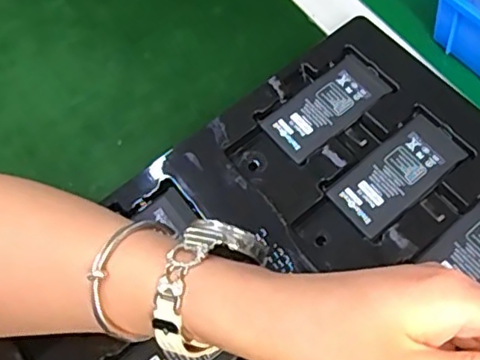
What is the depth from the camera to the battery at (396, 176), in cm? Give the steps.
Edges: (346, 217), (445, 130)
Real size across the line of sight ≈ 8.4 cm
Size in pixels = √((445 − 346)² + (217 − 130)²) = 132 px
Focal length ≈ 570 px
Depth = focal length × real size / size in pixels = 570 × 8.4 / 132 = 36.3 cm
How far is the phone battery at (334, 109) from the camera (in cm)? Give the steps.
Edges: (277, 144), (373, 70)
Real size across the line of sight ≈ 8.4 cm
Size in pixels = √((373 − 277)² + (144 − 70)²) = 121 px
Depth = focal length × real size / size in pixels = 570 × 8.4 / 121 = 39.6 cm
